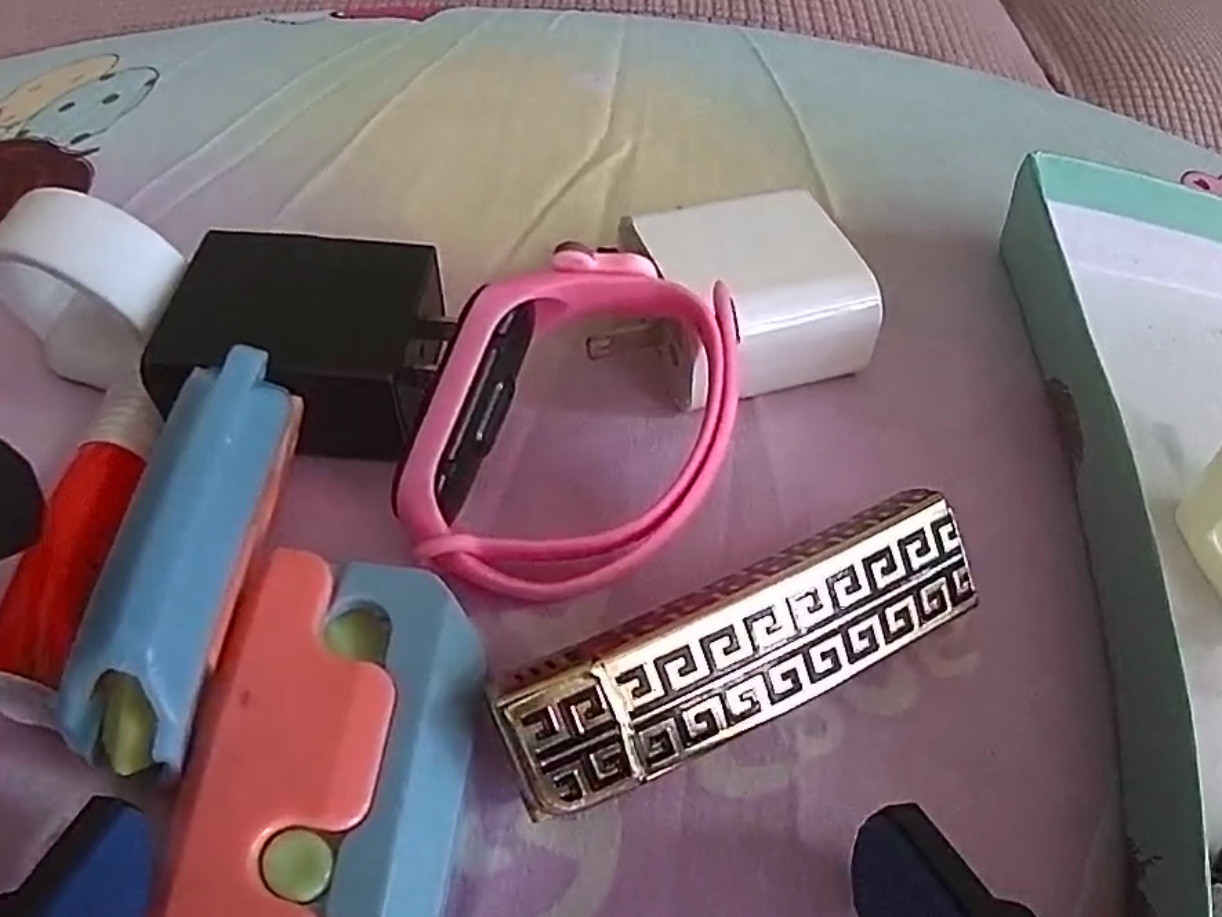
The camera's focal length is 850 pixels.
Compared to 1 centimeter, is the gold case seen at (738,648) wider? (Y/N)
Y.
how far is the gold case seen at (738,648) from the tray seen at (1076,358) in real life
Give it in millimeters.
Approximately 94 millimeters.
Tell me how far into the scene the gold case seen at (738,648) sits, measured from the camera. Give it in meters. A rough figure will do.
Approximately 0.12 meters.
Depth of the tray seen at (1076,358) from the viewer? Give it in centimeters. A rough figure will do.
Approximately 13 centimeters.
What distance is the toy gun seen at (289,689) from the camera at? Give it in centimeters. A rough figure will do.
Approximately 12 centimeters.
